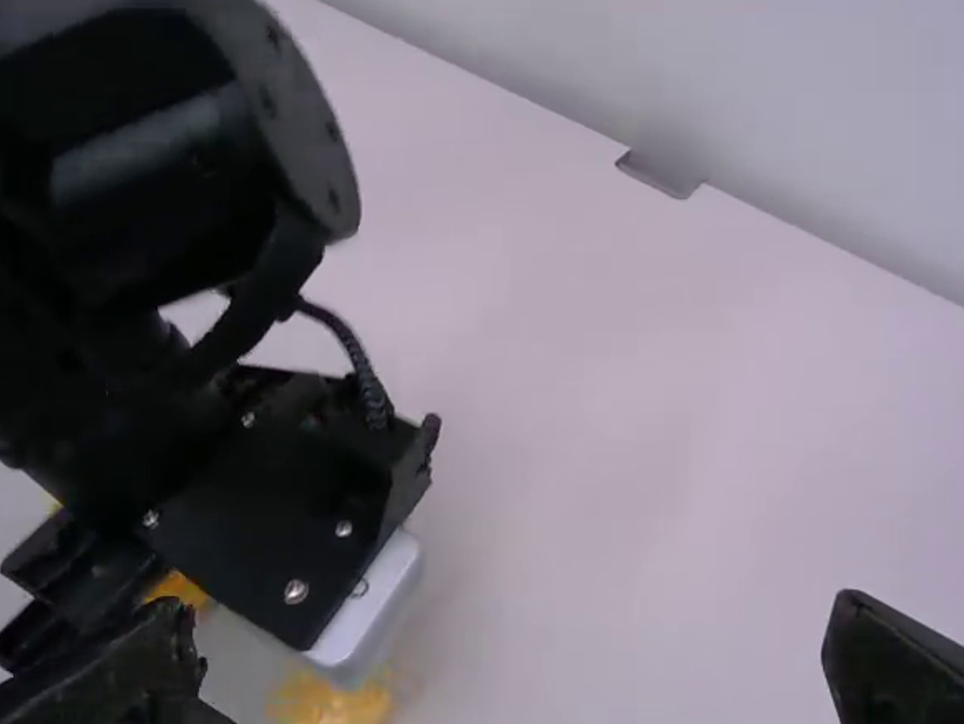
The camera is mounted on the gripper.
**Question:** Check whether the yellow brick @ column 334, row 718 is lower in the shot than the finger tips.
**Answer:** yes

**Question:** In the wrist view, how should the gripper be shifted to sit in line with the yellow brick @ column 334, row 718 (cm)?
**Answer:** left: 7.5 cm, down: 17.2 cm

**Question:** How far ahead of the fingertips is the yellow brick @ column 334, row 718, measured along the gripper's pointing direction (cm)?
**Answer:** 11.7 cm

